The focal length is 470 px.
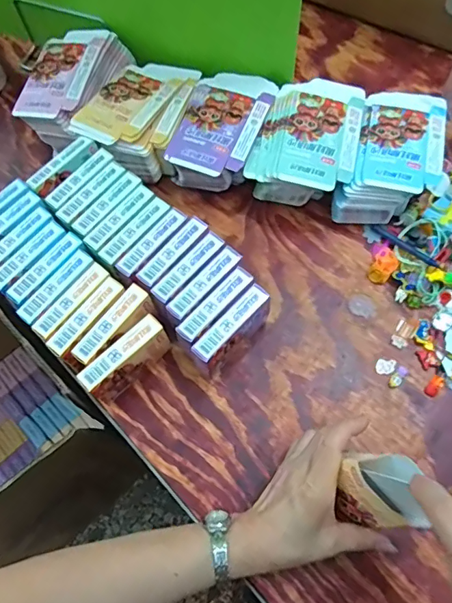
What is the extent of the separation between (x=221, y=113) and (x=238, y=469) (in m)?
0.401

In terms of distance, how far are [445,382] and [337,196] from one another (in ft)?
0.754

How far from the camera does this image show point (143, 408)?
0.483 m

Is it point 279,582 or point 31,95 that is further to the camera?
point 31,95

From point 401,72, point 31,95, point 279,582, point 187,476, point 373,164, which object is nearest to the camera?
point 279,582

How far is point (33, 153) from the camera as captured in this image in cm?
62.8

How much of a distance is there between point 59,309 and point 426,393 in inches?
14.95

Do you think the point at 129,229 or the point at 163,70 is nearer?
the point at 129,229

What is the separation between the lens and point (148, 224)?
499 mm

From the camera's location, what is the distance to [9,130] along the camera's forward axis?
63.4 cm

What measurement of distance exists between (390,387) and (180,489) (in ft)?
0.775

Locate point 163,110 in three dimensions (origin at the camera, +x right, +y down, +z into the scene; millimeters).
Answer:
(-76, -229, 571)

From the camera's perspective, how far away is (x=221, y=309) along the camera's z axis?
0.457 metres

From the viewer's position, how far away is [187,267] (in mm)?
475

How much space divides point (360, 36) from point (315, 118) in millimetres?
262

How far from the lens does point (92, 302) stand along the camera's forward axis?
1.522 feet

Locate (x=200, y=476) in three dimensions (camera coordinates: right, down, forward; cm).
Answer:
(-2.5, 17.1, 45.4)

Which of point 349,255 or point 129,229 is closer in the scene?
point 129,229

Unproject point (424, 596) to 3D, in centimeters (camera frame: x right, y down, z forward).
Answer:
(17.3, 25.8, 40.6)

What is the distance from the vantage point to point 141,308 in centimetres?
46.5

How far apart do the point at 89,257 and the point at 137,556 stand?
0.286 m

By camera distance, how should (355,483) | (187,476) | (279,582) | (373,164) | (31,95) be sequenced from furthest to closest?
1. (31,95)
2. (373,164)
3. (187,476)
4. (279,582)
5. (355,483)

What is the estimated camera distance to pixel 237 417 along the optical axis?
1.566 ft
